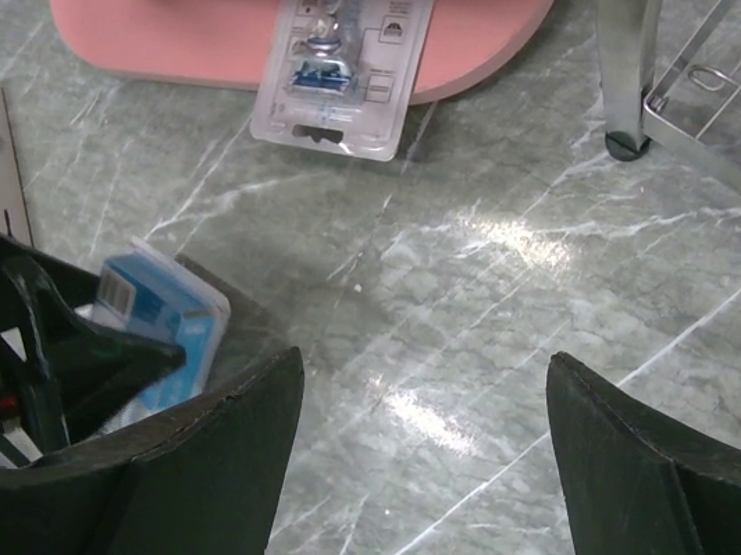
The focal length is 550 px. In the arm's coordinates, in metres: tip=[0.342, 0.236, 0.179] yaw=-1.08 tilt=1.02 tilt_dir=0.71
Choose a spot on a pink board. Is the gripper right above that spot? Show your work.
Pink board: pixel (193, 24)
Going straight down, the gripper lands at: (535, 359)
Gap right in the picture ≈ -0.220 m
Gap up in the picture ≈ 0.225 m
Picture right, in the arm's axes = (cos(yaw), sin(yaw)) = (cos(-1.08), sin(-1.08)) = (0.471, -0.882)
Picture up, in the arm's axes = (-sin(yaw), cos(yaw)) = (0.882, 0.471)
Move = gap right × picture right + gap up × picture up = -0.220 × (0.471, -0.882) + 0.225 × (0.882, 0.471) = (0.095, 0.300) m
Target = tip + move = (0.342, 0.236) + (0.095, 0.300) = (0.437, 0.536) m
Length of the move = √(0.095² + 0.300²) = 0.315 m
Lined up (within 0.02 m)? 0.315 ≥ 0.02, so no
